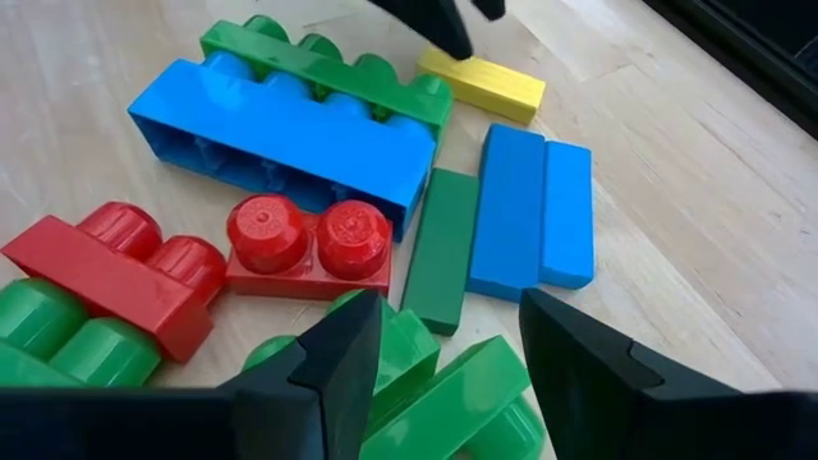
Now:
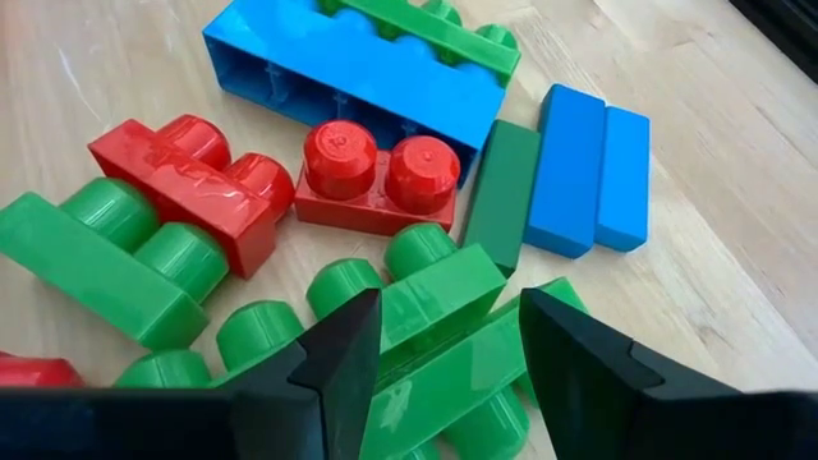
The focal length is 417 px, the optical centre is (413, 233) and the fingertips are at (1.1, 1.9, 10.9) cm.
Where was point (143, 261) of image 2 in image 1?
[58, 368]
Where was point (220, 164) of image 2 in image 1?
[147, 251]
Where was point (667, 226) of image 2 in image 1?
[617, 257]
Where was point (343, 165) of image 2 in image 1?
[267, 242]
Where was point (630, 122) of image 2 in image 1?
[571, 155]
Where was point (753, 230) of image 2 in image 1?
[704, 250]
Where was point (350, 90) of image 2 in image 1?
[275, 157]
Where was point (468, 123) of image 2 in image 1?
[397, 181]
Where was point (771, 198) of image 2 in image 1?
[720, 215]
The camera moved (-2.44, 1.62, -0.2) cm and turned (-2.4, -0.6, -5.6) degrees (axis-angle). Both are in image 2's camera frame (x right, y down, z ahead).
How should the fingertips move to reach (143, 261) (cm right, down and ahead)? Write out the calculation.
In image 1: (58, 368)
Lens distortion: small
Without the rotation = (58, 368) rotated by (2.4, 0.6, 5.6) degrees = (59, 314)
Disparity in x = 59 − 143 = -84 px
Pixels from centre = 59 − 413 = -354 px
Depth = (focal length × move right − pixels from centre × move ahead) / disparity = (417 × (-2.44) − (-354) × (-0.2)) / (-84) = (-1017.48 − 70.8) / (-84) = -1088.28 / (-84) = 13.0 cm
Right of the camera = (x − centre x) × depth / focal length = (143 − 413) × 13.0 / 417 = -8.4 cm
Down from the camera = (y − centre y) × depth / focal length = (261 − 233) × 13.0 / 417 = 0.9 cm
From the fingertips = (right, down, depth) − fingertips = (-8.4, 0.9, 13.0) − (1.1, 1.9, 10.9) = (-9.5, -1.0, 2.1) cm
Between the fingers? no
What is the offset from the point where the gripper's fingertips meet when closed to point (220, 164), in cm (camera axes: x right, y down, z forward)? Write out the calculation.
In image 1: (147, 251)
Lens distortion: small
Without the rotation = (147, 251) rotated by (2.4, 0.6, 5.6) degrees = (153, 208)
Disparity in x = 153 − 220 = -67 px
Pixels from centre = 153 − 413 = -260 px
Depth = (focal length × move right − pixels from centre × move ahead) / disparity = (417 × (-2.44) − (-260) × (-0.2)) / (-67) = (-1017.48 − 52) / (-67) = -1069.48 / (-67) = 16.0 cm
Right of the camera = (x − centre x) × depth / focal length = (220 − 413) × 16.0 / 417 = -7.4 cm
Down from the camera = (y − centre y) × depth / focal length = (164 − 233) × 16.0 / 417 = -2.6 cm
From the fingertips = (right, down, depth) − fingertips = (-7.4, -2.6, 16.0) − (1.1, 1.9, 10.9) = (-8.5, -4.5, 5.1) cm
Between the fingers? no
